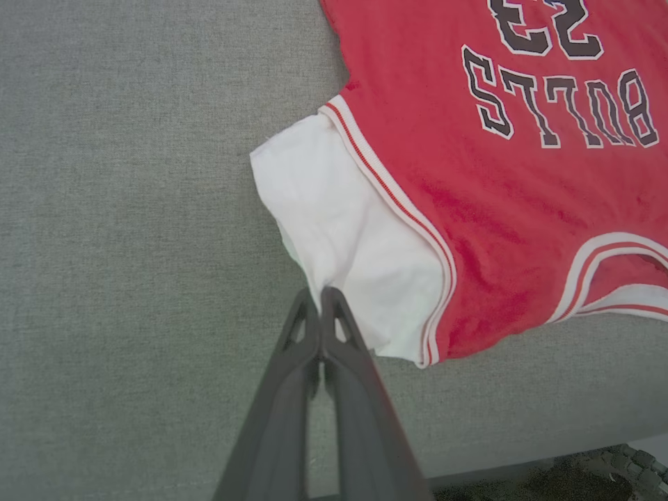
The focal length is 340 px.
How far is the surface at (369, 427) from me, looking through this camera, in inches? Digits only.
2.4
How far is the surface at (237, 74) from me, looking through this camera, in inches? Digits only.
7.9
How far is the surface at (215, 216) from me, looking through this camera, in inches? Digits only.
7.1
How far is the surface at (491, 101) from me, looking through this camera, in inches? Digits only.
8.5
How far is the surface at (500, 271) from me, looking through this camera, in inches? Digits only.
7.4
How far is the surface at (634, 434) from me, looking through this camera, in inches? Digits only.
8.1
